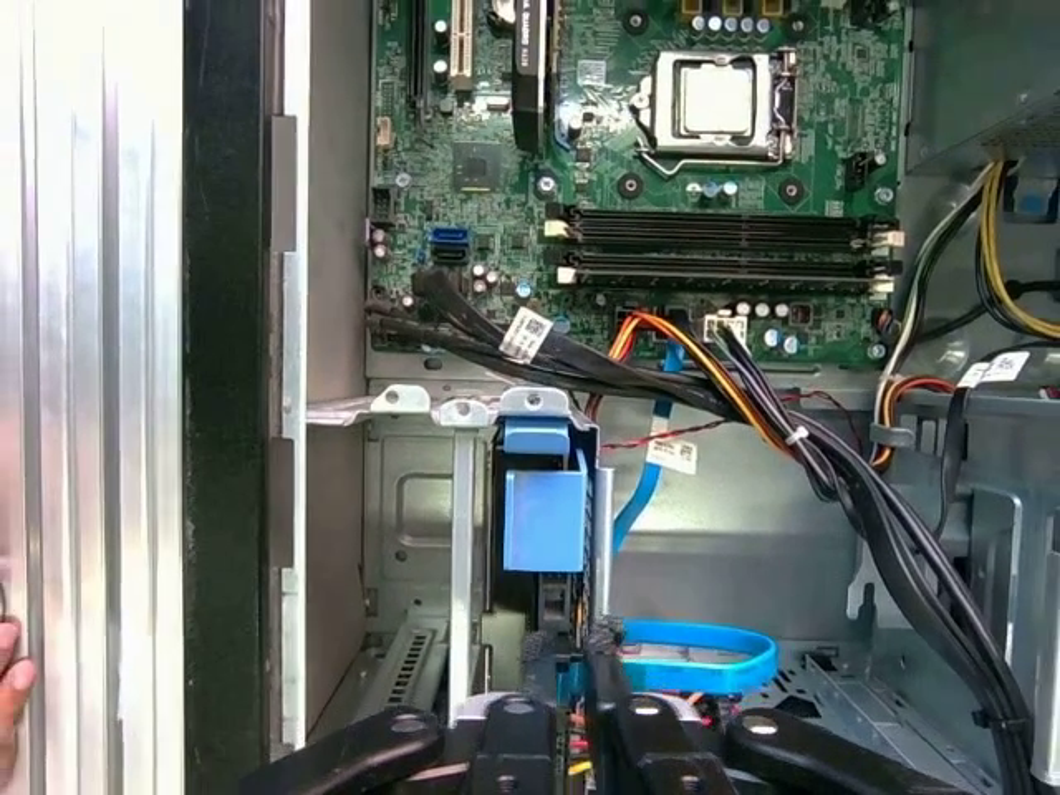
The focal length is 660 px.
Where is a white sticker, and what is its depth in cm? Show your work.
Location: (524, 338)
Opposite edges: (515, 357), (537, 313)
Size in the image = √((537 − 515)² + (357 − 313)²) = 49 px
Physical size ≈ 1.9 cm
Depth = focal length × physical size / size in the image = 660 × 1.9 / 49 = 25.6 cm
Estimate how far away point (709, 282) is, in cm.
29.3
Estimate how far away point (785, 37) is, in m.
0.297
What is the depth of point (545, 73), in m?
0.237
